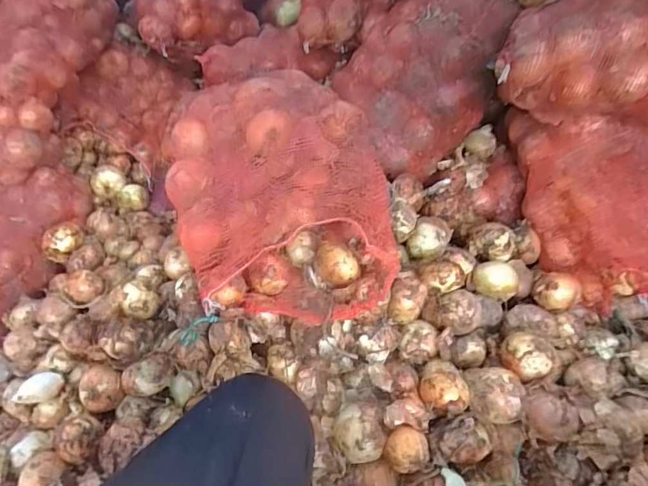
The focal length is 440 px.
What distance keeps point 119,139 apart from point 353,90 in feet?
2.302

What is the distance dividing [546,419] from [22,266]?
3.638ft

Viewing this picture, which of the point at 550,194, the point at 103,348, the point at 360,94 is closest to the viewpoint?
the point at 103,348

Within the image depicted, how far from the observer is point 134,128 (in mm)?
1294

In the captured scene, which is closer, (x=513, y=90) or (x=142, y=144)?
(x=513, y=90)

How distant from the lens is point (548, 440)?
75.9 cm

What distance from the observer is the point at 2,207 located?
101.6cm

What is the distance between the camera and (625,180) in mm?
992

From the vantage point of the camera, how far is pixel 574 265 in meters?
1.005

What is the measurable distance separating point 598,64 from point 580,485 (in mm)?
690

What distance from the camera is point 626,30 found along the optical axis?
78.1cm

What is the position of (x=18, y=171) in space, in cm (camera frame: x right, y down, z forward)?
(-77.4, -18.1, 104.2)

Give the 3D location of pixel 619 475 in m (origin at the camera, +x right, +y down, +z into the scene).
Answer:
(0.454, 0.361, 0.731)

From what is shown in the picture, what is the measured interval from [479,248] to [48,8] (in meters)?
1.293

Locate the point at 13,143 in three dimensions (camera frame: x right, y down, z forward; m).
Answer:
(-0.766, -0.246, 1.017)

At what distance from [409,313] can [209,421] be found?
0.513m

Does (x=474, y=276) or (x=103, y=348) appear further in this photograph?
(x=474, y=276)

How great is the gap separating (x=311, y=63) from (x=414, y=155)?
42.8 cm

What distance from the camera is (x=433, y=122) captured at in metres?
1.076

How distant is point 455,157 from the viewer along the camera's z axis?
1.162 meters

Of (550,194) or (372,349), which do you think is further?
(550,194)

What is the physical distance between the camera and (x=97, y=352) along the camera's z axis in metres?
0.767

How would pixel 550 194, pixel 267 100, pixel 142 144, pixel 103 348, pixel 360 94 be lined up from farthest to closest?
pixel 142 144 → pixel 360 94 → pixel 550 194 → pixel 267 100 → pixel 103 348
